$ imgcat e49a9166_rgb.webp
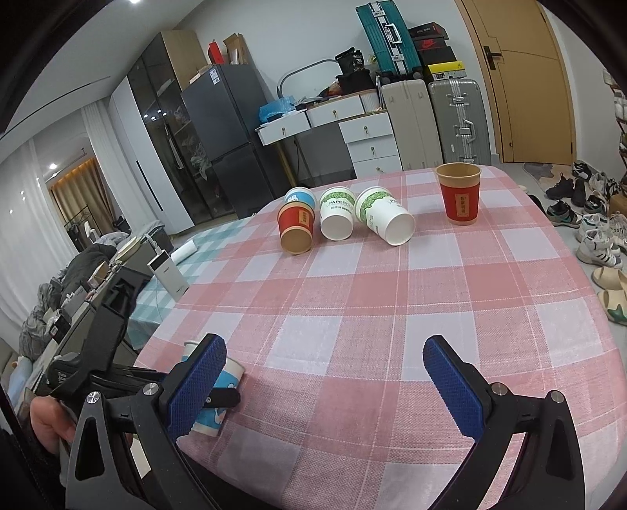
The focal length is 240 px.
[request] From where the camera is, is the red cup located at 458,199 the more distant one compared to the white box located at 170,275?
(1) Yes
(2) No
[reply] 2
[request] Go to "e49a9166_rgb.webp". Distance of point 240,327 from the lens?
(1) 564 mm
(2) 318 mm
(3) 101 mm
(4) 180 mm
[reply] 2
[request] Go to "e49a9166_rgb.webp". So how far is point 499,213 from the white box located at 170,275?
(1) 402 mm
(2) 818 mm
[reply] 2
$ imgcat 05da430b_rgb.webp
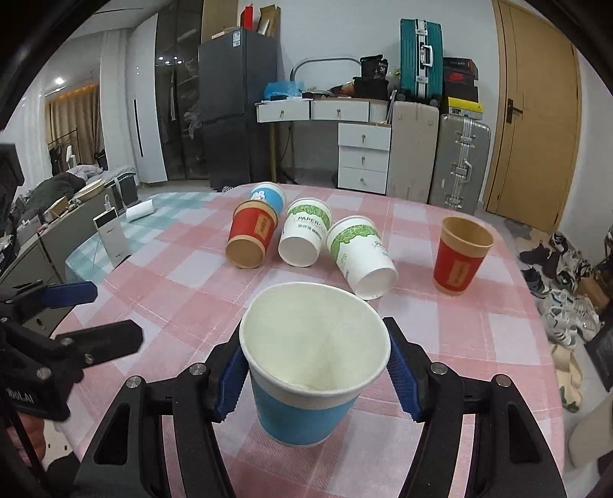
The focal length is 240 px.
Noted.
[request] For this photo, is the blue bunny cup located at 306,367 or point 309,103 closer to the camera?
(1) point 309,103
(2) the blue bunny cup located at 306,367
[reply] 2
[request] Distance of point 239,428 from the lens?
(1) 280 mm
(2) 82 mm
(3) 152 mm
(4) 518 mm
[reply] 3
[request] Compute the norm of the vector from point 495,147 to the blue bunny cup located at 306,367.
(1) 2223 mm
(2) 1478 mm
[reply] 1
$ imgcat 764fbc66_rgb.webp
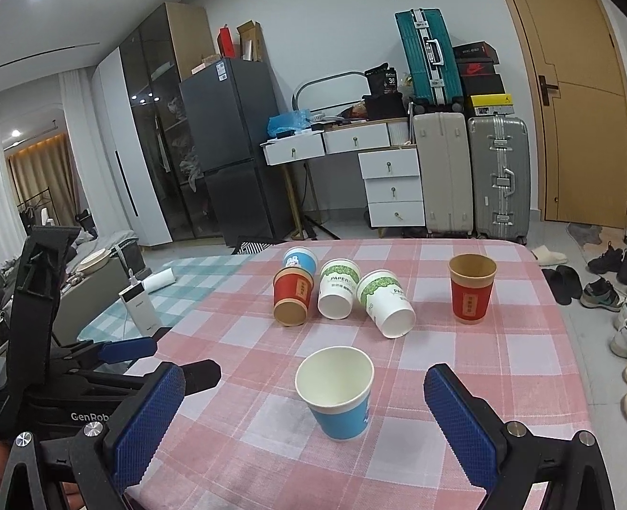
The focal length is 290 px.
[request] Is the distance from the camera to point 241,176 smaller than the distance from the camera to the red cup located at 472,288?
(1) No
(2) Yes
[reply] 1
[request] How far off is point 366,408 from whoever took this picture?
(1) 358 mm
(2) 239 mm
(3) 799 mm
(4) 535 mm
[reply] 2
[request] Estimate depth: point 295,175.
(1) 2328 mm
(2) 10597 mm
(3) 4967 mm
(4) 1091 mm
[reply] 1
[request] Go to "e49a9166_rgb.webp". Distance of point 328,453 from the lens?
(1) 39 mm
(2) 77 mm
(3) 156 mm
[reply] 3
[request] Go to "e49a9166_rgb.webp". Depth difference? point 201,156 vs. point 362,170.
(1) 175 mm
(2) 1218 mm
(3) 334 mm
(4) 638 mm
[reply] 3
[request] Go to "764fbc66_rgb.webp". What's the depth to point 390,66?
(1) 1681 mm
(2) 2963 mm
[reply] 1
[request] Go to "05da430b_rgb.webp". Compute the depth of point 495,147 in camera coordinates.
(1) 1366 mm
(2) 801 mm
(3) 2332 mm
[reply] 1
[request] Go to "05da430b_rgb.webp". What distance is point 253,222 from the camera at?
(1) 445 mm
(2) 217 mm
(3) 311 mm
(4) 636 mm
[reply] 3
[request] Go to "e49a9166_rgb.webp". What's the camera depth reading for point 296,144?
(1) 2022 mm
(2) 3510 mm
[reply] 1
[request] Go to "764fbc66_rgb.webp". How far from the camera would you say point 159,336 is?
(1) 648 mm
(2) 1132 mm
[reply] 1
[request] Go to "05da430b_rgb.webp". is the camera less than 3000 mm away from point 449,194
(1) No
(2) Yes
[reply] 2
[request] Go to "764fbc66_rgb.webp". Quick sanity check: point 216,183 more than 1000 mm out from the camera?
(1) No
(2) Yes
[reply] 2
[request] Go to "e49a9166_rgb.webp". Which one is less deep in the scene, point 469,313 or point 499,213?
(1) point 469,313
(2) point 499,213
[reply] 1
